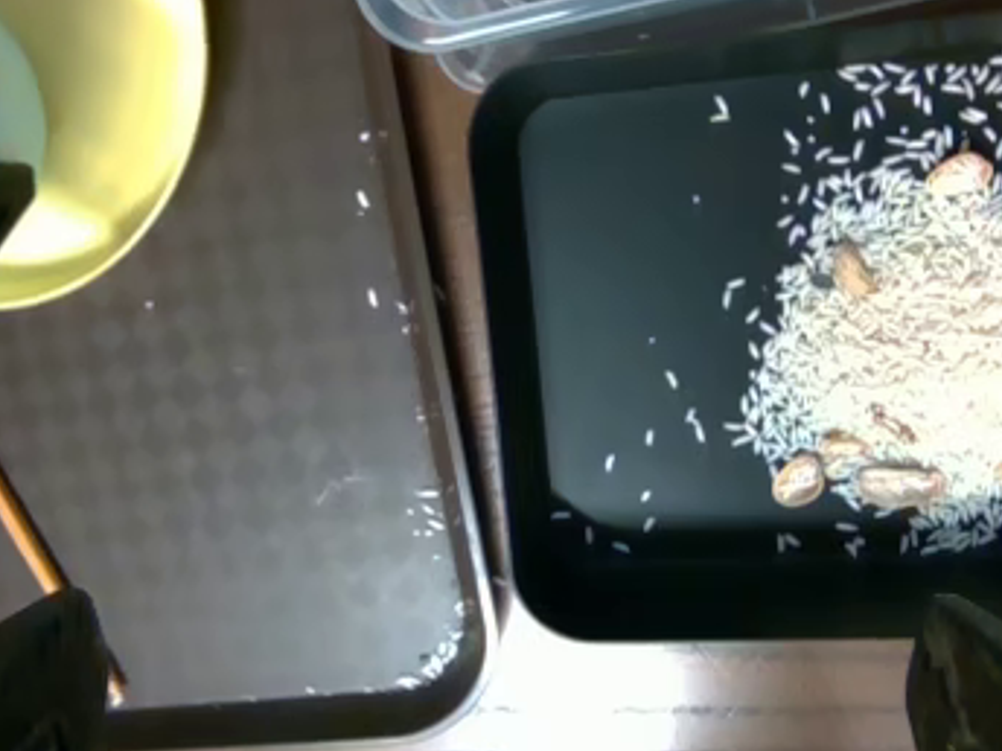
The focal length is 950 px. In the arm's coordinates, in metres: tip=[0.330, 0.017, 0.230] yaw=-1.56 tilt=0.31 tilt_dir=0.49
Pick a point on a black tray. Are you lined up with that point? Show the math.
Black tray: at (616, 251)
Spot straight below the gripper: (602, 328)
Gap right in the image ≈ 0.004 m
Gap up in the image ≈ 0.027 m
Image right, in the arm's axes = (cos(yaw), sin(yaw)) = (cos(-1.56), sin(-1.56)) = (0.011, -1.000)
Image up, in the arm's axes = (-sin(yaw), cos(yaw)) = (1.000, 0.011)
Move = gap right · image right + gap up · image up = 0.004 · (0.011, -1.000) + 0.027 · (1.000, 0.011) = (0.027, -0.004) m
Goal = tip + move = (0.330, 0.017) + (0.027, -0.004) = (0.357, 0.013) m
Distance to move = √(0.027² + (-0.004)²) = 0.027 m
Lined up (within 0.02 m)? 0.027 ≥ 0.02, so no
